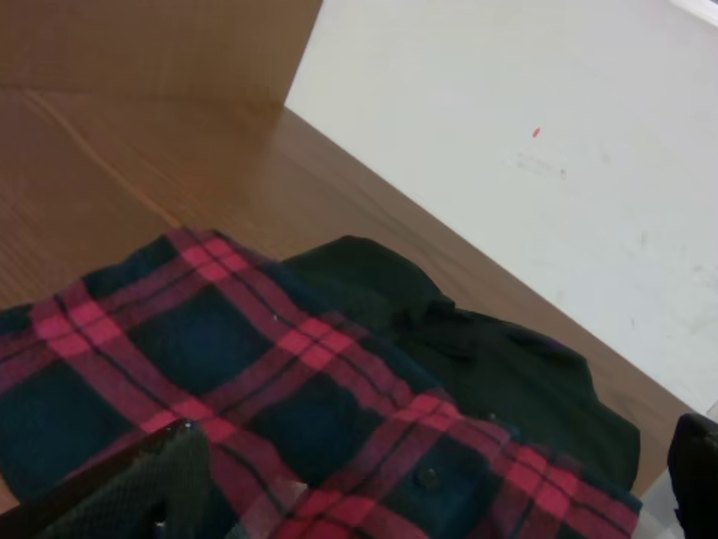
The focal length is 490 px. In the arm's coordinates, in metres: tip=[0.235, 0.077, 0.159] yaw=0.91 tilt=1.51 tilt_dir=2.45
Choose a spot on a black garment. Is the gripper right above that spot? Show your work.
Black garment: at (518, 381)
Going straight down, the gripper lands: below the picture
Offset right in the picture ≈ 0.157 m
Offset up in the picture ≈ 0.228 m
Picture right, in the arm's axes = (cos(yaw), sin(yaw)) = (cos(0.91), sin(0.91)) = (0.614, 0.790)
Picture up, in the arm's axes = (-sin(yaw), cos(yaw)) = (-0.790, 0.614)
Move = offset right × picture right + offset up × picture up = 0.157 × (0.614, 0.790) + 0.228 × (-0.790, 0.614) = (-0.084, 0.264) m
New position = tip + move = (0.235, 0.077) + (-0.084, 0.264) = (0.151, 0.341) m
Length of the move = √((-0.084)² + 0.264²) = 0.277 m
Lined up (within 0.02 m)? 0.277 ≥ 0.02, so no
